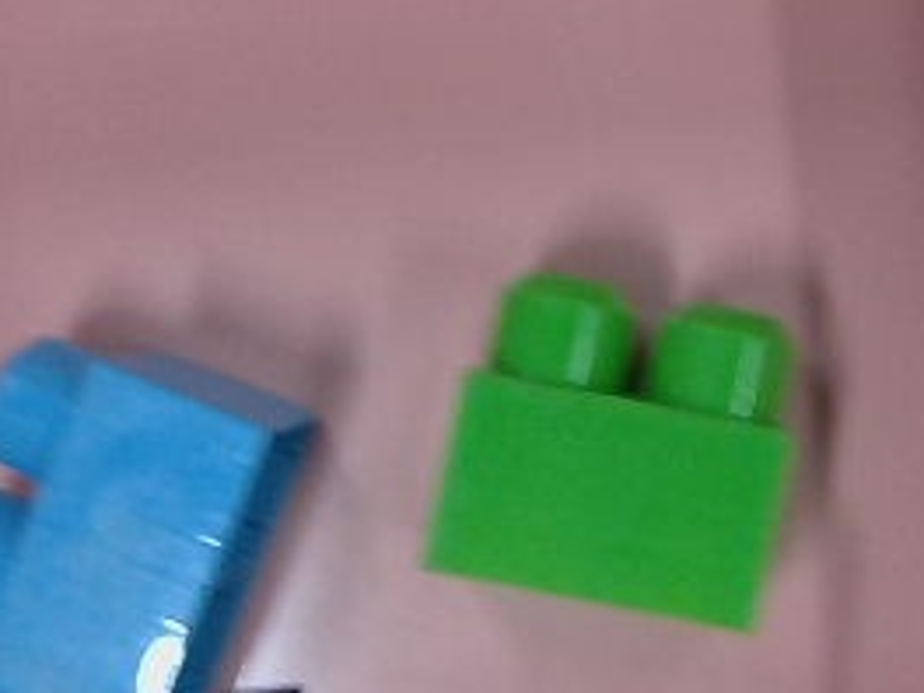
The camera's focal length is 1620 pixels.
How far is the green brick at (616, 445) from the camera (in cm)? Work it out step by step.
Actual size ~ 6.3 cm
Edge pixels: (459, 415), (789, 479)
Size in the image = sqrt((789 - 459)**2 + (479 - 415)**2) = 336 px
Depth = focal length * actual size / size in the image = 1620 * 6.3 / 336 = 30.4 cm
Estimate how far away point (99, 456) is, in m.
0.30
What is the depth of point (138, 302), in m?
0.34
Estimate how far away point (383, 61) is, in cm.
34.0
